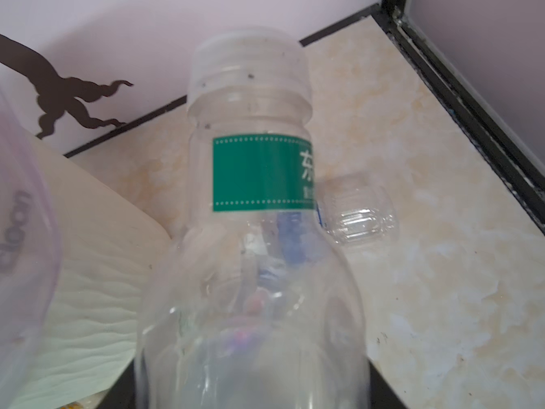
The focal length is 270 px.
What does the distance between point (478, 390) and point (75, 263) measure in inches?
14.49

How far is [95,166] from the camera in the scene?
1.613 feet

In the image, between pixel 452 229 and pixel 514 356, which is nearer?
pixel 514 356

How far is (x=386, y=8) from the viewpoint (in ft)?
1.596

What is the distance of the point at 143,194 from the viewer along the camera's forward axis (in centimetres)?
43.7

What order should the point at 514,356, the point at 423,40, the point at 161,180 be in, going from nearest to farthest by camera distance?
the point at 514,356 → the point at 161,180 → the point at 423,40

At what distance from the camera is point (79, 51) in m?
0.408

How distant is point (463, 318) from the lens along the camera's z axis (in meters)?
0.299

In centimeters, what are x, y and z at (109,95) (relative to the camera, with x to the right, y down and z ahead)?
(-31.0, -19.2, 48.1)

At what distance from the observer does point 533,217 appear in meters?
0.327

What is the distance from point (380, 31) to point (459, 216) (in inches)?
11.61

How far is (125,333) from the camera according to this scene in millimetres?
280

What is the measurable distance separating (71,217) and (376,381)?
9.24 inches

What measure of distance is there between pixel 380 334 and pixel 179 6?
0.506 meters

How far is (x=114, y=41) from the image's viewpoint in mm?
415

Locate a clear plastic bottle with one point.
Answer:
[250,270]

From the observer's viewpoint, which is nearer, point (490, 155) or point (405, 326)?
point (405, 326)

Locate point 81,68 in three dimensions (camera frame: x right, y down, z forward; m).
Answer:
(-0.329, -0.218, 0.429)
